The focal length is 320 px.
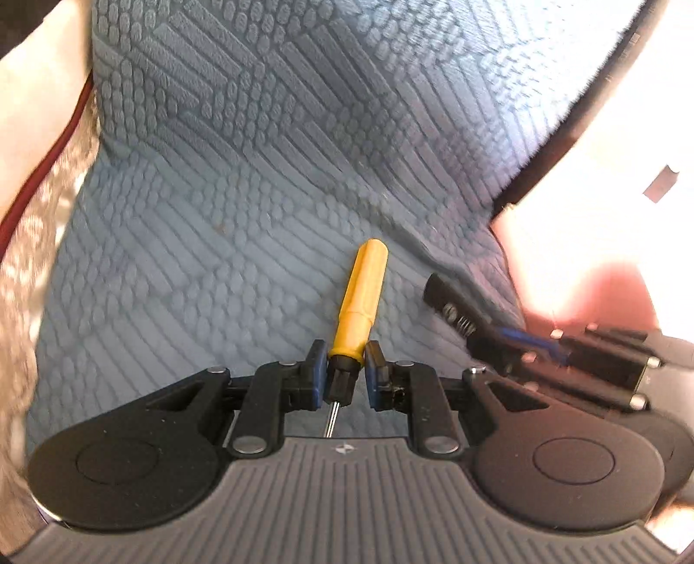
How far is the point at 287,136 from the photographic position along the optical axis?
229 mm

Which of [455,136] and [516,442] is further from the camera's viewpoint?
[455,136]

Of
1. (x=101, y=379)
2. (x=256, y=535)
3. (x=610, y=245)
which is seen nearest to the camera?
(x=256, y=535)

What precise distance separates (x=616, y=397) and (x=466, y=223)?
222 millimetres

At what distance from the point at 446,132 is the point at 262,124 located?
14.2 cm

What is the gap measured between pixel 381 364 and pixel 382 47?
191 millimetres

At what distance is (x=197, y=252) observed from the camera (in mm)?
187

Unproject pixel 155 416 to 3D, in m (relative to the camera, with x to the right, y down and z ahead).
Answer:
(-0.046, 0.034, 0.061)

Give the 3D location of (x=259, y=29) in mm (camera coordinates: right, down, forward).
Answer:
(-57, -156, 157)

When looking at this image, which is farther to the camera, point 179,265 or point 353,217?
point 353,217

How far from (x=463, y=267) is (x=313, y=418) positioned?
0.169m

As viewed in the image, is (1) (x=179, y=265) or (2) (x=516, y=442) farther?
(1) (x=179, y=265)

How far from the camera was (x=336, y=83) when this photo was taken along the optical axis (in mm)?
199

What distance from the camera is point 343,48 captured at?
17.4cm

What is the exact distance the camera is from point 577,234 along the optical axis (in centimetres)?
19.8

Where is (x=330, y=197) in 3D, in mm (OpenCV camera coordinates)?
(-15, -59, 244)

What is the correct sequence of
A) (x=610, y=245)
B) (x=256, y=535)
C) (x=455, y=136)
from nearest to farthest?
1. (x=256, y=535)
2. (x=610, y=245)
3. (x=455, y=136)

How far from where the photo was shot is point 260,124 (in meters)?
0.217

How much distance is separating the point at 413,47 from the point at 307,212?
14.0 cm

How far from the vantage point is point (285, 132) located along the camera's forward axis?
0.227m

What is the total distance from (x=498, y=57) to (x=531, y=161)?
3.98 inches

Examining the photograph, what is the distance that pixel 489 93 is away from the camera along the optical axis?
0.651 feet

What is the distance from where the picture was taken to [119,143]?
0.187m
